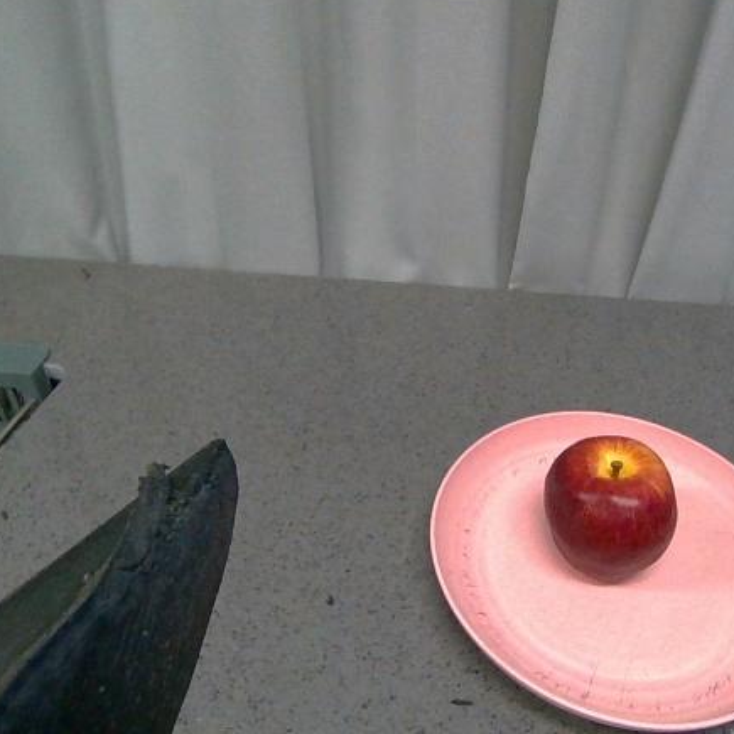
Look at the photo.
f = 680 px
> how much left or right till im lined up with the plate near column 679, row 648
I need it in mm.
It comes to 119 mm right.
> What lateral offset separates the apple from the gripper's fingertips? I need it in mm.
It's 80 mm right.
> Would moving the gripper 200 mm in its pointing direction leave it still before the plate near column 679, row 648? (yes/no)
no
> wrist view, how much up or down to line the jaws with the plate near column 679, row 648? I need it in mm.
Should be 268 mm down.
